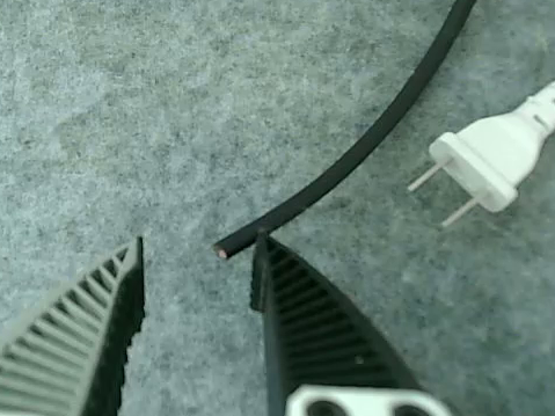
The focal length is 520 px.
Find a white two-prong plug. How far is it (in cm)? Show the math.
Location: (483, 151)
Opposite edges: (483, 118), (517, 190)
Size in pixels = √((517 - 483)² + (190 - 118)²) = 80 px
Physical size ≈ 2.0 cm
Distance from the camera = focal length × physical size / size in pixels = 520 × 2.0 / 80 = 13.0 cm
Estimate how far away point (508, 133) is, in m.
0.138
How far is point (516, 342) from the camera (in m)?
0.136
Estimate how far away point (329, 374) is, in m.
0.086
